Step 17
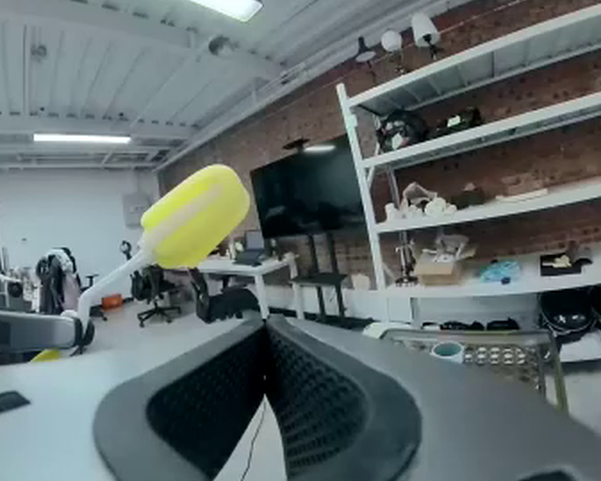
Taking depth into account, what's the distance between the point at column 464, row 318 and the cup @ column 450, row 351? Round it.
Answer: About 1.5 m.
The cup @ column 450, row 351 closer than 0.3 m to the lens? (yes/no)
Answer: No.
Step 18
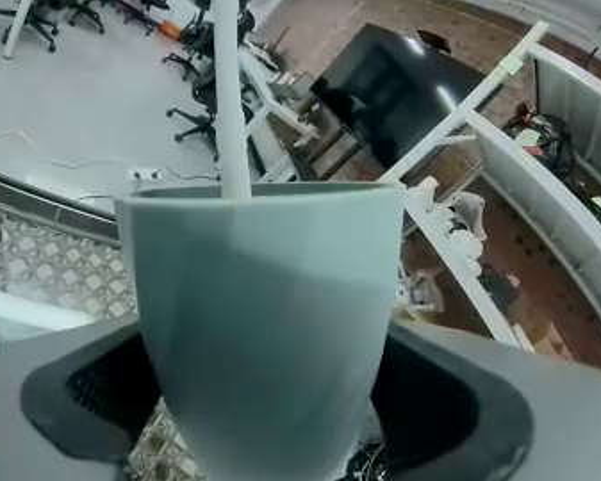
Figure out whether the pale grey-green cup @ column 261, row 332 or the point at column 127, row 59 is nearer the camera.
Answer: The pale grey-green cup @ column 261, row 332.
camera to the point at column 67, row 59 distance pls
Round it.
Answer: About 1.3 m.
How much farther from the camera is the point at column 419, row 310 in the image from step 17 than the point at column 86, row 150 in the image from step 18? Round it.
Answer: 1.0 m.
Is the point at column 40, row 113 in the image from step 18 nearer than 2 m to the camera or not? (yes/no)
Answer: Yes.
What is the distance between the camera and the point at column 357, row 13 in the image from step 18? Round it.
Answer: About 2.2 m.
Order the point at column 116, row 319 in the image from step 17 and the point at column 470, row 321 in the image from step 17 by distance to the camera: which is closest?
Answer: The point at column 470, row 321 in the image from step 17.
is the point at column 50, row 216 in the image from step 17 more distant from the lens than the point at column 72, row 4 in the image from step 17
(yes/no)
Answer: Yes.
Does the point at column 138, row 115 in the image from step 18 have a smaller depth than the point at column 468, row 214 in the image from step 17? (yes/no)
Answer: No.
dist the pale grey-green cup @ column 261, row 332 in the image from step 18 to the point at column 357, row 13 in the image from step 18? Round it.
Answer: About 3.3 m.
